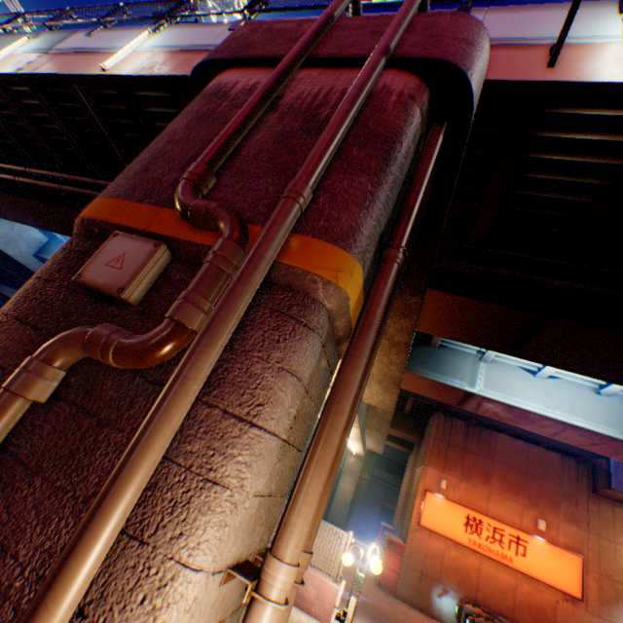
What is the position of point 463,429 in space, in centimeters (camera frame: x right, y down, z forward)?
(839, 651, 1716)

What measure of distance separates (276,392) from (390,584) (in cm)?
1783

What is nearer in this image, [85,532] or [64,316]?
[85,532]

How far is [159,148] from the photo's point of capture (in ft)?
12.4

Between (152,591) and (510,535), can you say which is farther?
(510,535)

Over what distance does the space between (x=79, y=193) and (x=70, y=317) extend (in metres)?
10.9

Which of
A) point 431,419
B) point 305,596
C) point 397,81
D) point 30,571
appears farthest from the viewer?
point 431,419

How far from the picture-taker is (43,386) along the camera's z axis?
6.81ft

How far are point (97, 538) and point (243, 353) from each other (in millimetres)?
1208

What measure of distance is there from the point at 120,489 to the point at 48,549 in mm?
748

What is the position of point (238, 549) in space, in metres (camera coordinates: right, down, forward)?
(-0.48, 1.54, 2.02)

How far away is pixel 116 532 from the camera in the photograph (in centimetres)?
157

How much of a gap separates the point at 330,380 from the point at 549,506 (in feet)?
60.1

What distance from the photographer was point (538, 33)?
16.6ft

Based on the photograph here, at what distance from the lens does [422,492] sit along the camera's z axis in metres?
16.0

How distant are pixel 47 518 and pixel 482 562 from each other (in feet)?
61.3

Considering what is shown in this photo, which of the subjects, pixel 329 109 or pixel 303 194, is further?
pixel 329 109

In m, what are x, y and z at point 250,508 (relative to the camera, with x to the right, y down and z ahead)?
(-0.40, 1.29, 2.04)

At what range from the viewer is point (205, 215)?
259 centimetres

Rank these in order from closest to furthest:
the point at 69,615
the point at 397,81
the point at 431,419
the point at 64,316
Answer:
the point at 69,615 → the point at 64,316 → the point at 397,81 → the point at 431,419

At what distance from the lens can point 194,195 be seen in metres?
2.83

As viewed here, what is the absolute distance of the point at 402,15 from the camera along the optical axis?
3916mm

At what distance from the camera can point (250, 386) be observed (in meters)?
2.12
